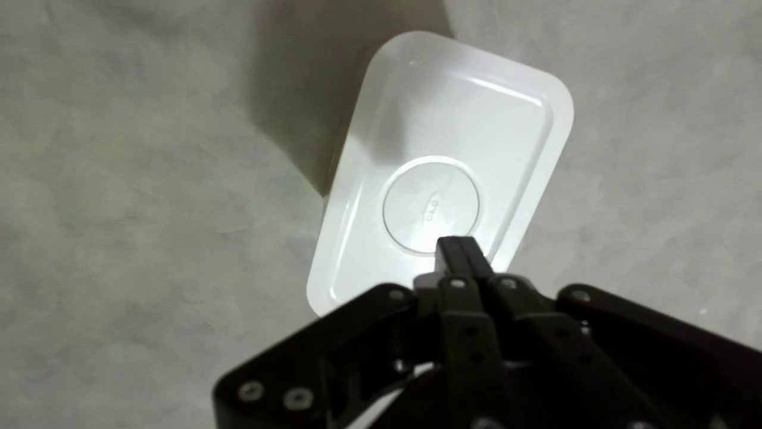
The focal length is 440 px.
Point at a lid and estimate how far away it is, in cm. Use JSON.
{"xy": [476, 131], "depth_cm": 20.9}
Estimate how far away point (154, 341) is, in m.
0.44
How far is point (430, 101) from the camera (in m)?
0.20
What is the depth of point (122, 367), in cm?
44.6
